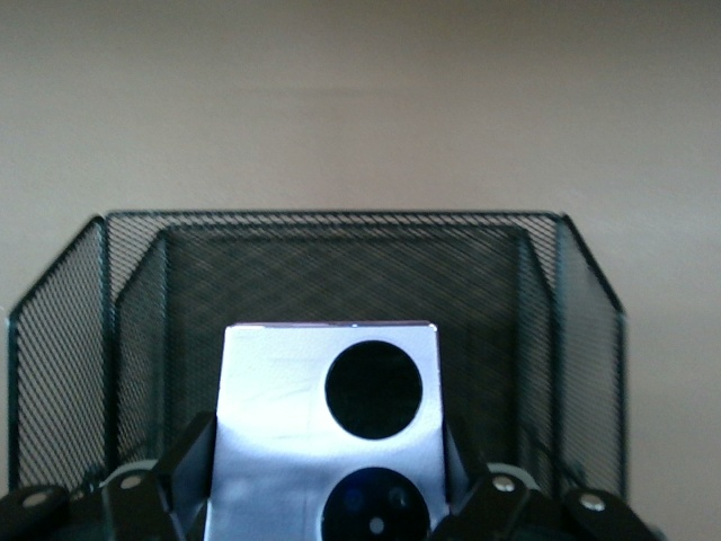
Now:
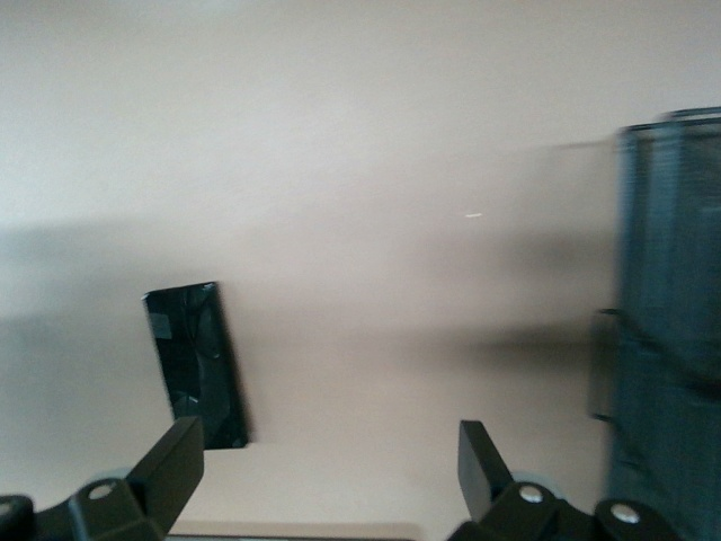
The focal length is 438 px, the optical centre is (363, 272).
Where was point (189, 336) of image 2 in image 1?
out of view
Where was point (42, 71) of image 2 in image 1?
out of view
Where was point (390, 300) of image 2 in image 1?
out of view
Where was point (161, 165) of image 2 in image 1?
out of view
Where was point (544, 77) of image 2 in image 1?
[85, 170]
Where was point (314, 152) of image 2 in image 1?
out of view
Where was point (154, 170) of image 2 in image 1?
out of view
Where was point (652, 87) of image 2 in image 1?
[190, 189]
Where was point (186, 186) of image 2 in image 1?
out of view
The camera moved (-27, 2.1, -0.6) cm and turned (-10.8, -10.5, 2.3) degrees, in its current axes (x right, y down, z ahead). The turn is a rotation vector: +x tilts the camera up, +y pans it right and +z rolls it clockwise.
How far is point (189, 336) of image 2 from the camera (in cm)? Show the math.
Match in image 1: out of view, so can't triangulate
Depth ≈ 39.8 cm
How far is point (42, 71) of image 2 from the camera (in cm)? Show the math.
Match in image 1: out of view, so can't triangulate
Depth ≈ 38.2 cm
